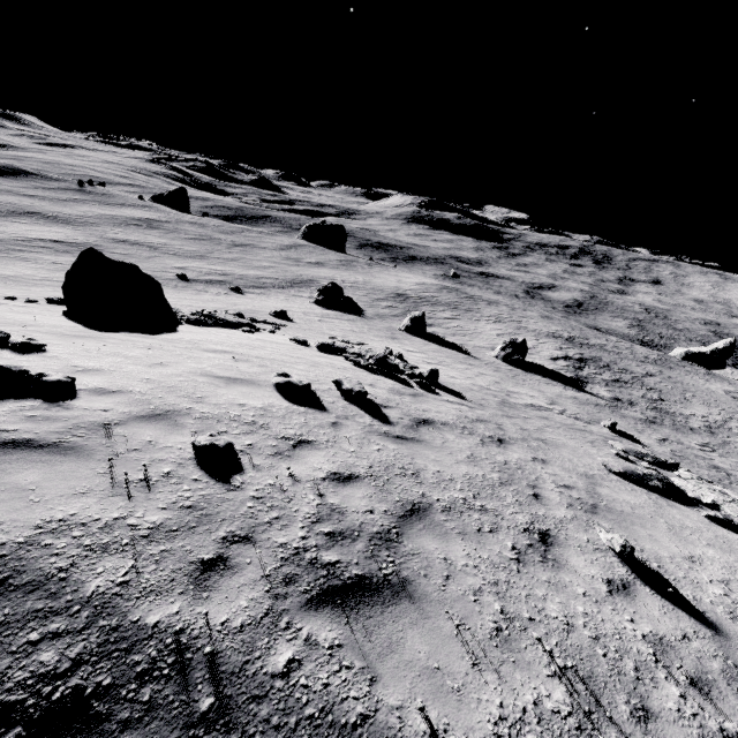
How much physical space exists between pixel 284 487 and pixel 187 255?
56.8 metres

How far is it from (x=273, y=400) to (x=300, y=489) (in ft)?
10.2

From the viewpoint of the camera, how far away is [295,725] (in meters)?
2.53

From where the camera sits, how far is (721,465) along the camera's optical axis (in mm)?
18344

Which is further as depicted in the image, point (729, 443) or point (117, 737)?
point (729, 443)

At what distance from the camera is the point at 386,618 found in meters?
3.48

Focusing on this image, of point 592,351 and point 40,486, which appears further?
point 592,351

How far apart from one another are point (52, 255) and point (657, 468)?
175 feet

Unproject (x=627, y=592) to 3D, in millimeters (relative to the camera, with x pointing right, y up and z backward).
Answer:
(3541, -3052, -5047)

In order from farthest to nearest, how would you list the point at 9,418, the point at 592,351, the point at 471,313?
1. the point at 471,313
2. the point at 592,351
3. the point at 9,418

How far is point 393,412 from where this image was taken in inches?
370

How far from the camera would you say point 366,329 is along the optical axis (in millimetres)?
31125

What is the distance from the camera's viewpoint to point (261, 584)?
3400mm

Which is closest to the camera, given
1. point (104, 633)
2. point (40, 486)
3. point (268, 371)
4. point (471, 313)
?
point (104, 633)

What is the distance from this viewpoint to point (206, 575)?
10.8ft

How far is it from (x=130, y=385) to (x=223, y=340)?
6.09m

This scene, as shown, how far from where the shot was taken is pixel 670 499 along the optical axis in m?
9.31

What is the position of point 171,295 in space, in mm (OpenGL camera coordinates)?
(-16882, 6251, -31500)

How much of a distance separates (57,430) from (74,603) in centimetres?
267

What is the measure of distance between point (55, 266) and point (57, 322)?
33696 mm

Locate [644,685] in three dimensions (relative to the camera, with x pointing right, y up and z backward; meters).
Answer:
(2.75, -3.16, -3.69)

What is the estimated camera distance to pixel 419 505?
5.47m

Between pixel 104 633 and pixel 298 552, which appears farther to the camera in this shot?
pixel 298 552
